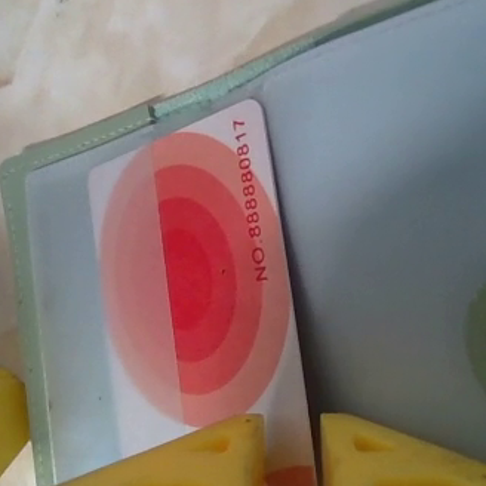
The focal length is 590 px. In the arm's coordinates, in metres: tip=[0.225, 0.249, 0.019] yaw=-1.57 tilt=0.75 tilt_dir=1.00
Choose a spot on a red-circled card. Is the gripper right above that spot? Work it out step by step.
Red-circled card: at (203, 348)
Spot straight below the gripper: (294, 442)
Offset right in the image ≈ -0.021 m
Offset up in the image ≈ 0.012 m
Image right, in the arm's axes = (cos(yaw), sin(yaw)) = (cos(-1.57), sin(-1.57)) = (0.001, -1.000)
Image up, in the arm's axes = (-sin(yaw), cos(yaw)) = (1.000, 0.001)
Move = offset right · image right + offset up · image up = -0.021 · (0.001, -1.000) + 0.012 · (1.000, 0.001) = (0.012, 0.021) m
New position = tip + move = (0.225, 0.249) + (0.012, 0.021) = (0.237, 0.270) m
Distance to move = √(0.012² + 0.021²) = 0.024 m
Lined up (within 0.02 m)? 0.024 ≥ 0.02, so no
